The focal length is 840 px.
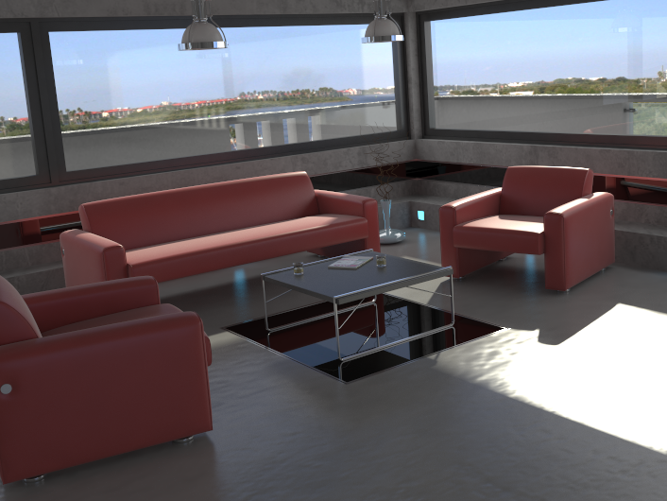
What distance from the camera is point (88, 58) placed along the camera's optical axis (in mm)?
7832

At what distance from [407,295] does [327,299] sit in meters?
1.55

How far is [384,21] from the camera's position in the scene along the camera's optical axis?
7467 millimetres

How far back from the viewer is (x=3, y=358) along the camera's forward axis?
158 inches

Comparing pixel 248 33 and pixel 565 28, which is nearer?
pixel 565 28

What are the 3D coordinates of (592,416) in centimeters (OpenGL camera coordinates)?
(136, -87, -435)

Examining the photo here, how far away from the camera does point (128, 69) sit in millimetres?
8059

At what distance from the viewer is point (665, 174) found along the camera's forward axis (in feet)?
23.8

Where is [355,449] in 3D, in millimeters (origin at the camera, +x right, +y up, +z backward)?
(113, -989, -4224)

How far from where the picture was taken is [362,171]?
961cm

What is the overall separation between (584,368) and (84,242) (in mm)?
3903

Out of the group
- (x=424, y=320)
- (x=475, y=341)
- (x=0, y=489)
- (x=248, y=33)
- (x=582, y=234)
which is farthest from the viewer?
(x=248, y=33)

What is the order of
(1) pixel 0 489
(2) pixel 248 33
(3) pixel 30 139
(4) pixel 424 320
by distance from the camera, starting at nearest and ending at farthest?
(1) pixel 0 489, (4) pixel 424 320, (3) pixel 30 139, (2) pixel 248 33

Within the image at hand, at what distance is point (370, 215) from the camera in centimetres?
771

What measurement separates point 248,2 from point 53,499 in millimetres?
5825

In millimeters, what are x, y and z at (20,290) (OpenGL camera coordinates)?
(-2657, -336, -7335)

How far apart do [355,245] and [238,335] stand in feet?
6.56

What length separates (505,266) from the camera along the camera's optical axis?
7.58 meters

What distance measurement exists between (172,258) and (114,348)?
2.44m

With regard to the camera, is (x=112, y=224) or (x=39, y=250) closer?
(x=112, y=224)

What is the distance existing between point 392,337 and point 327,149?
3.96 meters

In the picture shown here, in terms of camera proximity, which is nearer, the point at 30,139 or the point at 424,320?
the point at 424,320

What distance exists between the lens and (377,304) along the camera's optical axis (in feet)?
21.9
